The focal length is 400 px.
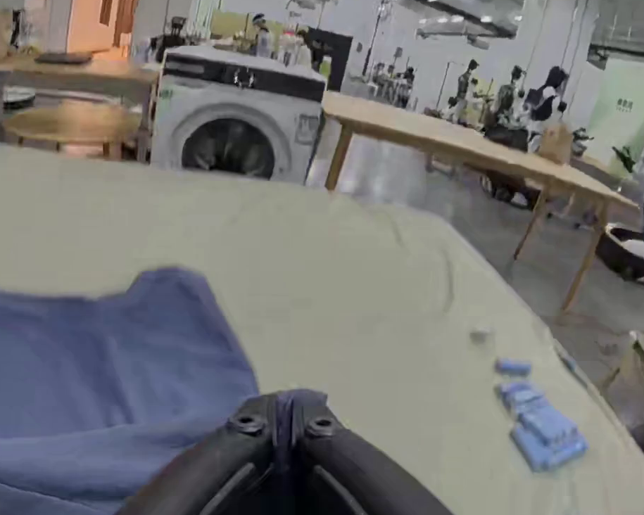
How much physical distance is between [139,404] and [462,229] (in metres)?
2.878

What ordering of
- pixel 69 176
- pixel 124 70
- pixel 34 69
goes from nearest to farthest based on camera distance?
pixel 69 176 < pixel 34 69 < pixel 124 70

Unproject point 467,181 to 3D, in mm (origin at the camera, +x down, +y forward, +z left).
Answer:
(-837, 4346, -1675)

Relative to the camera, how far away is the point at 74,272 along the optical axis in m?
0.504

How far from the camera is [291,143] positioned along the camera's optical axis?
140.5cm

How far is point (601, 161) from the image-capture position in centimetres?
391.8

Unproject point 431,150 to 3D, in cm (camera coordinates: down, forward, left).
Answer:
(-39.9, 146.1, -42.2)

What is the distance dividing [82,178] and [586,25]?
7340 millimetres

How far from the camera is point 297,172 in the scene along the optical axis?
1.472m

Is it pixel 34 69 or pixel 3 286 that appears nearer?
pixel 3 286

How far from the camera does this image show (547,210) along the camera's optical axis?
4.040 meters

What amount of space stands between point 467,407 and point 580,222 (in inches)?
180.72

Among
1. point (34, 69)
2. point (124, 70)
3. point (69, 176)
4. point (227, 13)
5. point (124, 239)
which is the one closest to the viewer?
point (124, 239)

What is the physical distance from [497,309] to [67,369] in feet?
2.376

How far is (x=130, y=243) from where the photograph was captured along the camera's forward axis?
0.611 metres

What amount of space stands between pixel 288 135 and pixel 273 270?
2.827 ft

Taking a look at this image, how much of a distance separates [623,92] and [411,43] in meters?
4.522

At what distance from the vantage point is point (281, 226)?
803mm

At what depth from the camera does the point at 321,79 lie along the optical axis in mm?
1309

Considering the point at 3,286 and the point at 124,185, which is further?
the point at 124,185

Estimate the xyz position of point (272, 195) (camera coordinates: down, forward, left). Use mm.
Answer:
(-150, 949, 118)

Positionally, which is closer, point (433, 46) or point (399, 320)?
point (399, 320)

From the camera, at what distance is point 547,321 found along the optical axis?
196.4 centimetres
